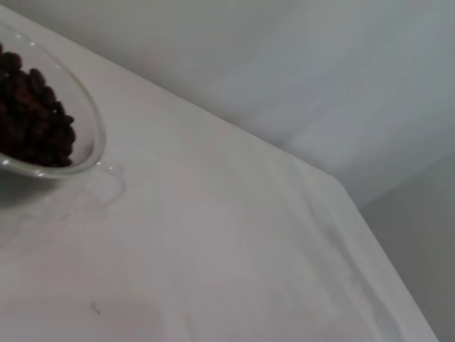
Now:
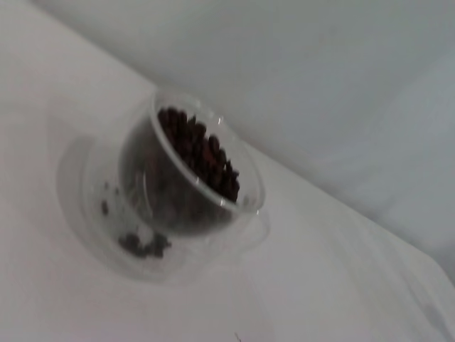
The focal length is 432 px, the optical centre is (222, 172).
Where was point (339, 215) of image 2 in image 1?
[240, 145]
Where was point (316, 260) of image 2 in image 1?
[209, 198]
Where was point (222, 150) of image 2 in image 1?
[49, 88]
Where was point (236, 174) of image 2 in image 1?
[70, 118]
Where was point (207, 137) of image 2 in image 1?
[26, 72]
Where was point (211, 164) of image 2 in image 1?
[31, 109]
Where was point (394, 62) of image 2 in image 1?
out of view
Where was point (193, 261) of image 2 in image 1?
[37, 226]
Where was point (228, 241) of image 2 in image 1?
[94, 193]
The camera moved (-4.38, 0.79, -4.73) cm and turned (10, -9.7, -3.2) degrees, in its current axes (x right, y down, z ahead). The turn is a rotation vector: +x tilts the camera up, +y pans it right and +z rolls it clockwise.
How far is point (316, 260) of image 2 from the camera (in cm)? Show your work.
Same point in image 1: (209, 198)
Lens distortion: small
Without the rotation = (209, 198) rotated by (-10, 9.7, 3.2) degrees = (280, 277)
Parallax in x = 280 - 316 = -36 px
Pixels from centre = 280 - 222 = 58 px
Depth = (focal length * move right - pixels from centre * move ahead) / parallax = (432 * (-4.38) - 58 * (-4.73)) / (-36) = (-1892.16 - (-274.34)) / (-36) = -1617.82 / (-36) = 44.9 cm
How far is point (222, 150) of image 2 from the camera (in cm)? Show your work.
Same point in image 1: (49, 88)
Lens distortion: small
Without the rotation = (49, 88) rotated by (-10, 9.7, 3.2) degrees = (134, 160)
Parallax in x = 134 - 222 = -88 px
Pixels from centre = 134 - 222 = -88 px
Depth = (focal length * move right - pixels from centre * move ahead) / parallax = (432 * (-4.38) - (-88) * (-4.73)) / (-88) = (-1892.16 - 416.24) / (-88) = -2308.4 / (-88) = 26.2 cm
